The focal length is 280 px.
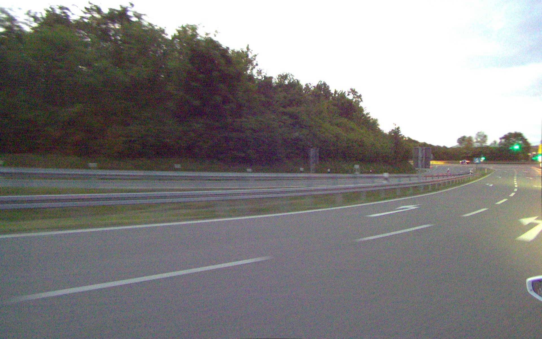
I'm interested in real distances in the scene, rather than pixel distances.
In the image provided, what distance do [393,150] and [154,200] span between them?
170 feet

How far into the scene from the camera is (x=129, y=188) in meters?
11.1

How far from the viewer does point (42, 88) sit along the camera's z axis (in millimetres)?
21862

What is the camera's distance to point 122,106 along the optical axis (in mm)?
22873

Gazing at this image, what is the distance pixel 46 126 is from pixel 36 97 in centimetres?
450

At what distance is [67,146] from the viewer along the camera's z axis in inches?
804

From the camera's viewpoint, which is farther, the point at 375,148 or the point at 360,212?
the point at 375,148

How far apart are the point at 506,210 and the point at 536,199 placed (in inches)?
268

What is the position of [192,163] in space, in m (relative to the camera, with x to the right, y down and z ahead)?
(-6.84, -0.61, 23.46)

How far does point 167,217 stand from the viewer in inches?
355

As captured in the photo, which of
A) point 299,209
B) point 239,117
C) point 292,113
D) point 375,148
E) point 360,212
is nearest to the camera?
point 360,212

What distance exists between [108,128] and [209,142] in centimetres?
787

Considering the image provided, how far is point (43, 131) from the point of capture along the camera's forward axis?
66.8 ft

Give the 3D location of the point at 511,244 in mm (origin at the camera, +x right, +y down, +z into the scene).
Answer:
(5062, 1485, 5895)

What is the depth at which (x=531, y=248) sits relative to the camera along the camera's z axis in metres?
5.68

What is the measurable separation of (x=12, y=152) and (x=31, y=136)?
1.57 m

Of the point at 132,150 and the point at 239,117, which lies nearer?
the point at 132,150

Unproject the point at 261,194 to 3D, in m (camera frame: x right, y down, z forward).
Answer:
(-0.44, 0.83, 10.34)

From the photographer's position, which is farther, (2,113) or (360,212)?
(2,113)

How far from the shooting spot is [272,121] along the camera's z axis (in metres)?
30.9

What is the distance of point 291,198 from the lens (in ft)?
43.0

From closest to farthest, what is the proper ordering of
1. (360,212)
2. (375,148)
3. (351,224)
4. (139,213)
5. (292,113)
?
(351,224) → (139,213) → (360,212) → (292,113) → (375,148)

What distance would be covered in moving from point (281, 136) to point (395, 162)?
1366 inches
